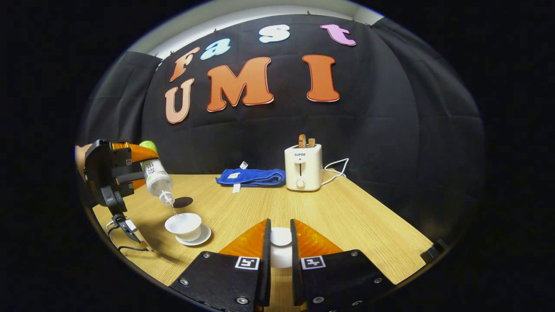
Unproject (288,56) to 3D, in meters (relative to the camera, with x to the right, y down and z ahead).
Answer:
(0.048, -0.598, 0.517)

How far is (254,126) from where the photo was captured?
66.2cm

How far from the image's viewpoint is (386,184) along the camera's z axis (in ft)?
1.781

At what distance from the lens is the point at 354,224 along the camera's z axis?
0.794ft

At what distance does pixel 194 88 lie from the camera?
2.071 ft

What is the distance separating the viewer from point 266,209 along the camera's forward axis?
1.217 ft

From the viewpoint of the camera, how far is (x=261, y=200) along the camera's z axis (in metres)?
0.432

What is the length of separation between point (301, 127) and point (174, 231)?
63.9 centimetres

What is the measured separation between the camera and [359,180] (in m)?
0.624

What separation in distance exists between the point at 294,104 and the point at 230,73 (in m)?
0.413

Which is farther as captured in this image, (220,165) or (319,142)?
(220,165)

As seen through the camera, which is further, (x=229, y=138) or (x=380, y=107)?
(x=229, y=138)

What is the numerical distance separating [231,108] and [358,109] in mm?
630

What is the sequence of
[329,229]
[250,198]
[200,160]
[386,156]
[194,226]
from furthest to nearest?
[200,160] > [386,156] > [250,198] > [329,229] > [194,226]

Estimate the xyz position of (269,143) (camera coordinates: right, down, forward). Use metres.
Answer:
(-0.045, -0.093, 0.676)

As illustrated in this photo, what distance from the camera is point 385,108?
0.476m

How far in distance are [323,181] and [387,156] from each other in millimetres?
382

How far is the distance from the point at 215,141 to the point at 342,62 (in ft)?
2.731

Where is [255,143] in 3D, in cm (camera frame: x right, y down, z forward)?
(-11.8, -9.3, 68.8)

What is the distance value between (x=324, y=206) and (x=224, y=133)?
61.7cm

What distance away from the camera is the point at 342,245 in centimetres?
18.7

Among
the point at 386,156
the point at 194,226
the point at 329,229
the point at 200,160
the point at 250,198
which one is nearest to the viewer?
the point at 194,226

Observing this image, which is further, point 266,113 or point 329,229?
point 266,113
